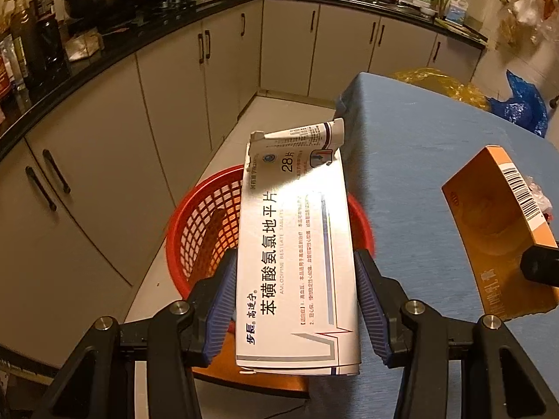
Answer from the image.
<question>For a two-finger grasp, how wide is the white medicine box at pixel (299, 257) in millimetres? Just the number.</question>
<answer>52</answer>
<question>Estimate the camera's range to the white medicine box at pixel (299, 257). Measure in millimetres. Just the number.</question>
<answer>114</answer>
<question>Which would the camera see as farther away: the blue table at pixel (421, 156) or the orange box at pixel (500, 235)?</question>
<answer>blue table</answer>
